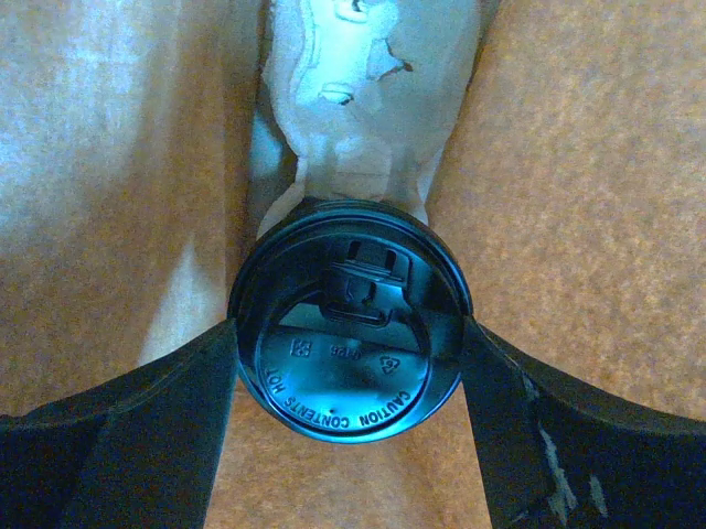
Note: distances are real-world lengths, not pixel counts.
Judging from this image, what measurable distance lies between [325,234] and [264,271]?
23 mm

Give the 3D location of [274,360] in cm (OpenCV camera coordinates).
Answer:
(-2.6, 3.0, 14.3)

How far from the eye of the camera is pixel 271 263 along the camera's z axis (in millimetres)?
137

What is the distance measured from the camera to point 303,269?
5.47 inches

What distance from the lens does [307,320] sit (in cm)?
14.1

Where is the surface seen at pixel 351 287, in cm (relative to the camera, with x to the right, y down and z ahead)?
(-0.1, 0.6, 13.9)

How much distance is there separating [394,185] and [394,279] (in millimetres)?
118

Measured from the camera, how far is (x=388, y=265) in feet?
0.46

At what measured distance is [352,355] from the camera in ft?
0.45

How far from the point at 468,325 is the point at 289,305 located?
0.06 m

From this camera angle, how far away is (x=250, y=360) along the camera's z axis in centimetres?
14.6

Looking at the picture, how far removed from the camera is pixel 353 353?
137 millimetres

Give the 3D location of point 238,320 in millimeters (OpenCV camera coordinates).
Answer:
(-37, 17, 141)

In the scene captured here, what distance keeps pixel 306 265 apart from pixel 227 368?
1.58 inches

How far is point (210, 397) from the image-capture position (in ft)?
0.38

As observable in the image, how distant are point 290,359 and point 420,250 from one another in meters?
0.06

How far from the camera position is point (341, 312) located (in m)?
0.14
